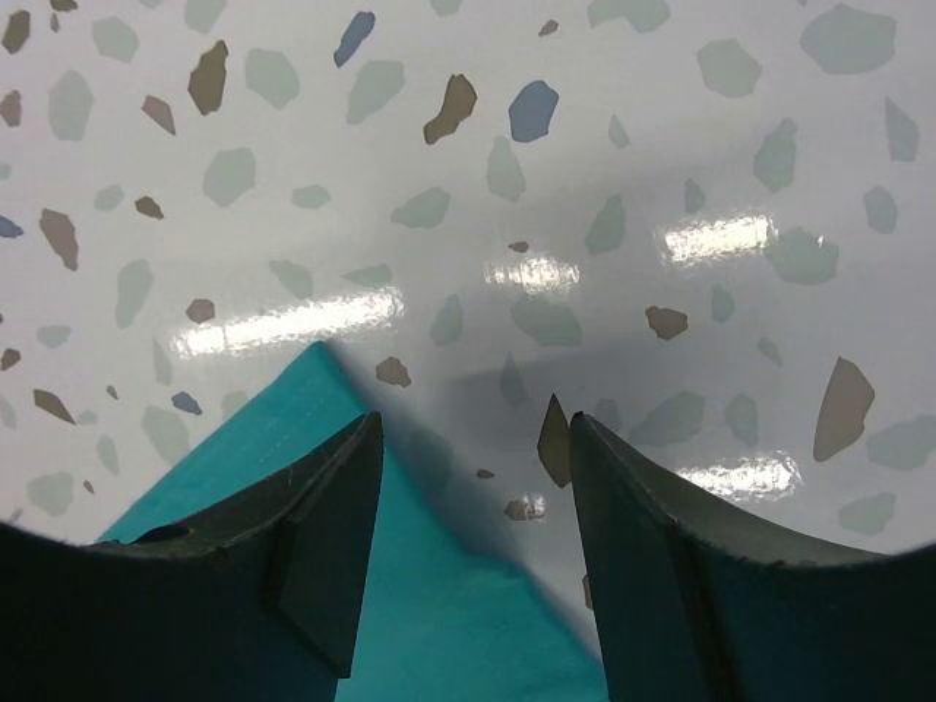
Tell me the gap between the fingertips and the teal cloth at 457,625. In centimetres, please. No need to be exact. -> 7 centimetres
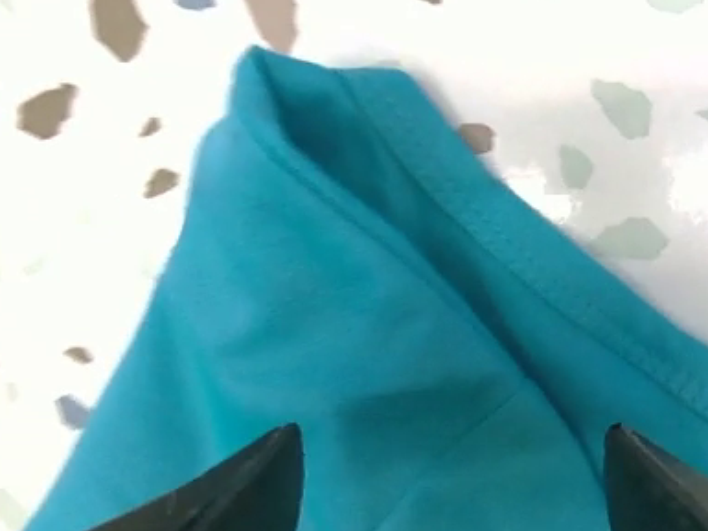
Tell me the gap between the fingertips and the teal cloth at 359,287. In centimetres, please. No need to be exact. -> 4 centimetres
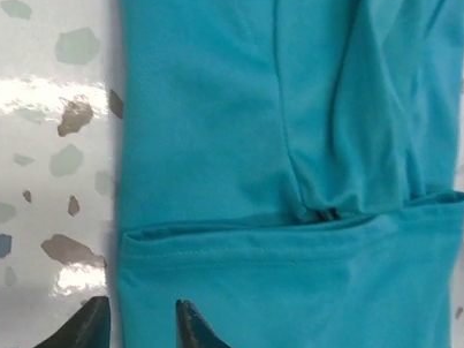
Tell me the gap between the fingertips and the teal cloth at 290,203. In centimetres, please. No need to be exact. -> 12 centimetres
